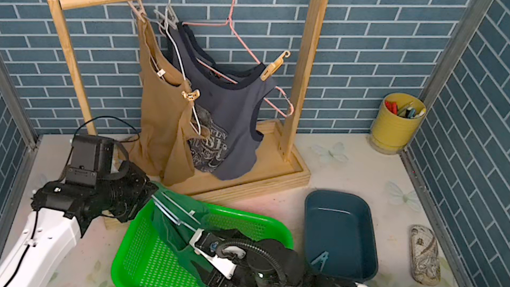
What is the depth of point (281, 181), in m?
1.072
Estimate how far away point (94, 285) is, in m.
0.926
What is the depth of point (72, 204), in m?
0.545
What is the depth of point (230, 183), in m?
1.092
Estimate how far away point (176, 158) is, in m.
0.954
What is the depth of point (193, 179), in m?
1.102
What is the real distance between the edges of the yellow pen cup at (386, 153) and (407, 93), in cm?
17.9
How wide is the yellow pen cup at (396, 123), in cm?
13.3
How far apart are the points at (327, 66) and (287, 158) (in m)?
0.278
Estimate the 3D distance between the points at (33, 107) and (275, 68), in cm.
76.6
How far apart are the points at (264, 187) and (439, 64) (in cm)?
57.6
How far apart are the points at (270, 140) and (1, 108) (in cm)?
79.1
